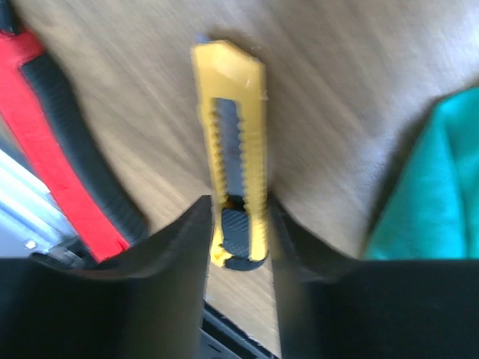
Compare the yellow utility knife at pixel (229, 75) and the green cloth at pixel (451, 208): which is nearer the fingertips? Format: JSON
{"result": "yellow utility knife"}
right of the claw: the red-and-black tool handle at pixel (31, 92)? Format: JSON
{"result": false}
